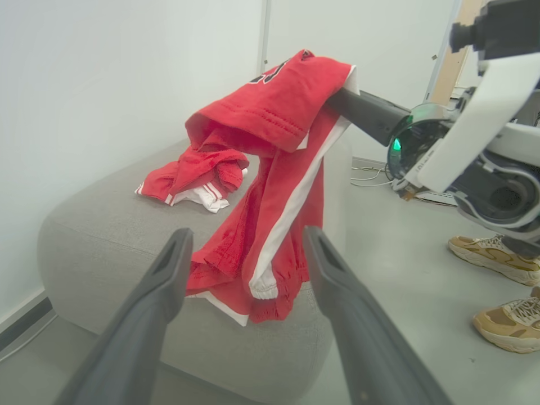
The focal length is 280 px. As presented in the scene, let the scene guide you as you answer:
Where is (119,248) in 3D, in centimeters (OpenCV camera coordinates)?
(-23.6, 7.3, 41.7)

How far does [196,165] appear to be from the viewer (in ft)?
1.456

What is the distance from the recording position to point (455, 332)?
2.466ft

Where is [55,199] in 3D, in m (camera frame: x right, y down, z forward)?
(-0.497, -0.007, 0.597)

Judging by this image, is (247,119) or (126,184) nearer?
(247,119)

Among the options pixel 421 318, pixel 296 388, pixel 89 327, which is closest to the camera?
pixel 296 388

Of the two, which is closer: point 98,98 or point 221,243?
point 221,243

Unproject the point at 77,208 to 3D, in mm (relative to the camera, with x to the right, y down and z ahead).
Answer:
(-350, 12, 475)

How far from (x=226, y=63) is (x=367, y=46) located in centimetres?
75.4

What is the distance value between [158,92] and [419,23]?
4.288 feet

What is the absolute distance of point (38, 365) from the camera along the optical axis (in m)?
0.536

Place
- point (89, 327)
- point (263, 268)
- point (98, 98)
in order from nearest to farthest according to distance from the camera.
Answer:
point (263, 268) → point (89, 327) → point (98, 98)

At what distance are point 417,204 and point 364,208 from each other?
0.973 feet

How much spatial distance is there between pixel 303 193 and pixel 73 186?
2.147 ft

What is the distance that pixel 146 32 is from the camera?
0.709 m

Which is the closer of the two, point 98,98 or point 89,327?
point 89,327

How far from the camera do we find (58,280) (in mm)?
465

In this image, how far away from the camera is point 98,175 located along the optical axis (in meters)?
0.696

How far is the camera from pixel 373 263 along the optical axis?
955mm

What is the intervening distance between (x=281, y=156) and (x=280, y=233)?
6.6 cm

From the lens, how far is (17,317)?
57.1cm

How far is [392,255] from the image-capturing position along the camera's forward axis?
3.302ft

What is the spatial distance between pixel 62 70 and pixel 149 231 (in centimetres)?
41.0
